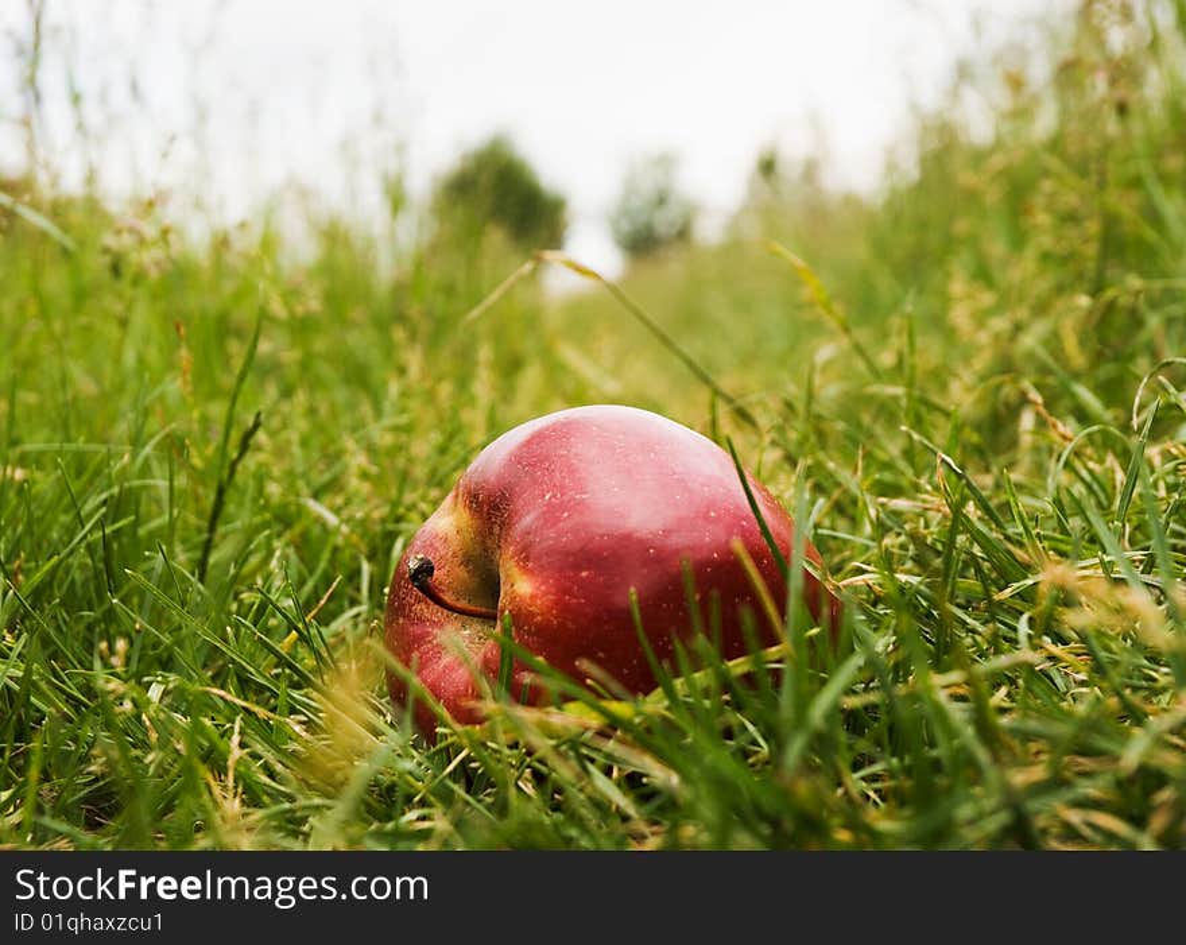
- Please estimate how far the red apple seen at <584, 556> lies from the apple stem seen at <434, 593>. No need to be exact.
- 4 cm
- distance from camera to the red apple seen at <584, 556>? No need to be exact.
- 25 cm
